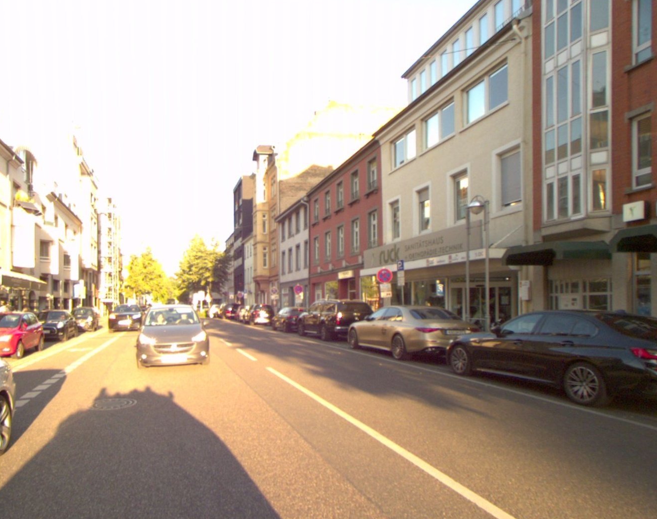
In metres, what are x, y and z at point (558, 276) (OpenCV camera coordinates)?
(6.08, 0.55, 14.24)

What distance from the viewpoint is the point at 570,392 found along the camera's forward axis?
773cm

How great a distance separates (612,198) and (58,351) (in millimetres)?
17441

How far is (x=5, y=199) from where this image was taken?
2299 centimetres

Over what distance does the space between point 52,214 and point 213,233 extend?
24.9 m

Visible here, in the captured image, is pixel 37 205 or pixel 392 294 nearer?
pixel 392 294

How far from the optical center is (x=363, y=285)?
26.7 m

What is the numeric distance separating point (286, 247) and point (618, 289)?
31.6 m

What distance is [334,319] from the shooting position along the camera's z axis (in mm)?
18602

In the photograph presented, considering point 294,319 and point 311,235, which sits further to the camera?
point 311,235

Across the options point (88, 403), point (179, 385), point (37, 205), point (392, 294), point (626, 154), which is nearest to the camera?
point (88, 403)

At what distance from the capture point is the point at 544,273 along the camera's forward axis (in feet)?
47.6

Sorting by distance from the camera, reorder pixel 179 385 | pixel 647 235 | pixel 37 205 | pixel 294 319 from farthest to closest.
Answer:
1. pixel 37 205
2. pixel 294 319
3. pixel 647 235
4. pixel 179 385

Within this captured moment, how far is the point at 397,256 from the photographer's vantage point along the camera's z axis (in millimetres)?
19976

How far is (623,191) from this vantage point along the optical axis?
494 inches

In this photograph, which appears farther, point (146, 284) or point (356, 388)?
point (146, 284)

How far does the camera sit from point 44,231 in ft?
99.4

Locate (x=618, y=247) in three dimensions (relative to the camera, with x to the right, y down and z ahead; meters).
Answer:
(5.77, -0.17, 11.01)

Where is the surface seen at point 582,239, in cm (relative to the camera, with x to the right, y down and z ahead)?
(617, -43, 1331)

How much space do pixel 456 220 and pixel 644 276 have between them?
7.47 meters

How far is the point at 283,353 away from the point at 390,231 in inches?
437

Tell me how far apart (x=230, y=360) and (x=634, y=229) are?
1007cm

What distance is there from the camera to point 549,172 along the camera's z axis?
1409cm
